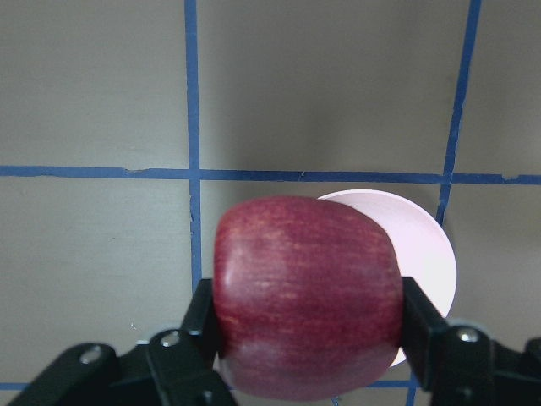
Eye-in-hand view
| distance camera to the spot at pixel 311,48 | 34 centimetres |
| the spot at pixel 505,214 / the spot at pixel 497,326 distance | 13 centimetres |
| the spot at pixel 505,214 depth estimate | 40 centimetres |
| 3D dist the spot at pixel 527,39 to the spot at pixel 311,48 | 19 centimetres |
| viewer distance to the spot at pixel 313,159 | 37 centimetres |
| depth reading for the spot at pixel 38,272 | 39 centimetres |
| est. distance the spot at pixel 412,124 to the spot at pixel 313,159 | 10 centimetres |
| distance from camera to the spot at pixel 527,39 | 35 centimetres |
